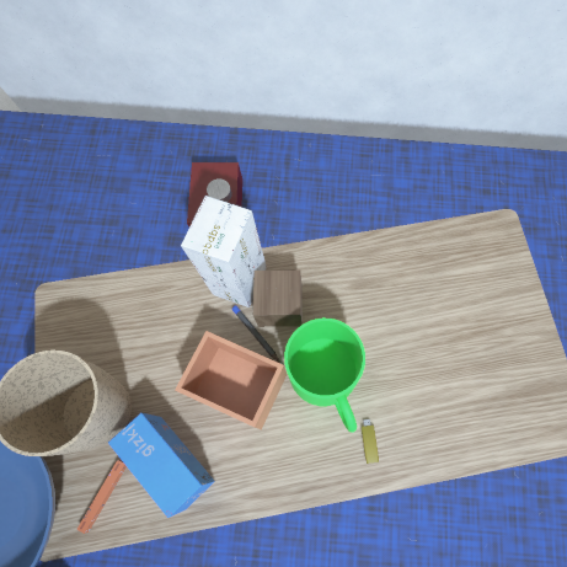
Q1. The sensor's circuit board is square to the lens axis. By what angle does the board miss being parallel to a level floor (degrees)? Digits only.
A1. 20

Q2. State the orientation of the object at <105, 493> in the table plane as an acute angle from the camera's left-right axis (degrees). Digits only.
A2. 63

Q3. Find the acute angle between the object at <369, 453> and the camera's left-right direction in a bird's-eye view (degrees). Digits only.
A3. 85

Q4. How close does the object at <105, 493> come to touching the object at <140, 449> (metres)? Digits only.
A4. 0.016

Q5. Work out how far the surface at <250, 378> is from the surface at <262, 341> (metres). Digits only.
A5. 0.045

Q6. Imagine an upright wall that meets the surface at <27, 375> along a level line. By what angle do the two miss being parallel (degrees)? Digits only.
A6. 2

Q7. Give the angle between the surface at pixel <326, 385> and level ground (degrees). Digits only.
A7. 0

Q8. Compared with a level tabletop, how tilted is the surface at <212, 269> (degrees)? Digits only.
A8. 90

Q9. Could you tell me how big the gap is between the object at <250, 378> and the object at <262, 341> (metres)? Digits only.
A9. 0.006

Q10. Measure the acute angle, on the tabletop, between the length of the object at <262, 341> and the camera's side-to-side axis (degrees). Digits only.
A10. 51

